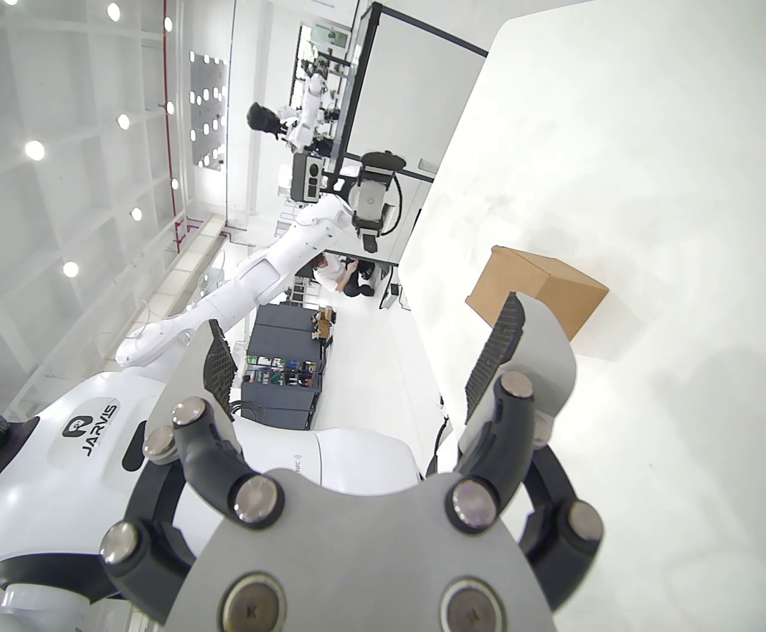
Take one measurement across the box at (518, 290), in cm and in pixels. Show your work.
Physical span ≈ 12.3 cm
Endpoints: (477, 281), (595, 309)
Apparent span = sqrt((595 - 477)^2 + (309 - 281)^2) = 121 px
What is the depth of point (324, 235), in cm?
59.0
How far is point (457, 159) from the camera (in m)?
0.599
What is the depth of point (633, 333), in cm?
24.1
